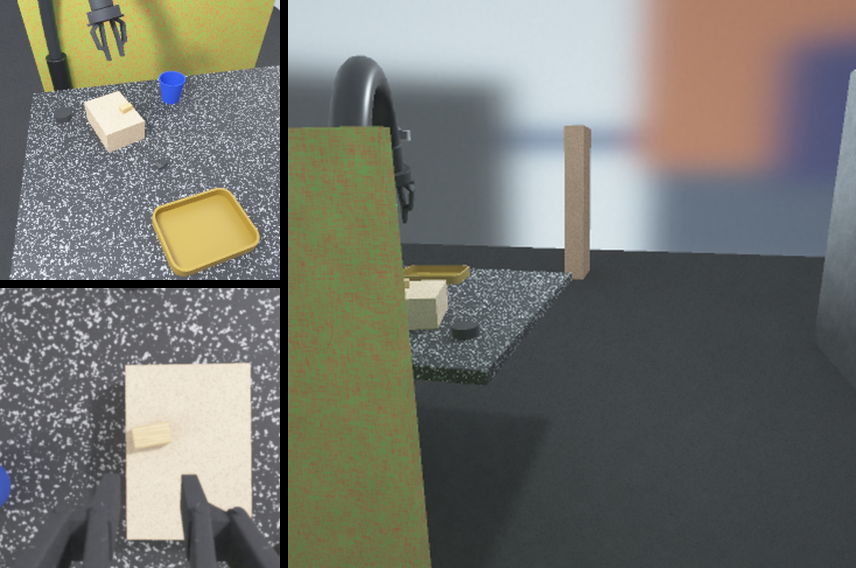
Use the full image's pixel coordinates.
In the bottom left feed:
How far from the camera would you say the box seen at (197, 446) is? 339 mm.
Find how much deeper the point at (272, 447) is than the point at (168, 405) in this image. 62 mm.
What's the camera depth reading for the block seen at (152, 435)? 324 mm.
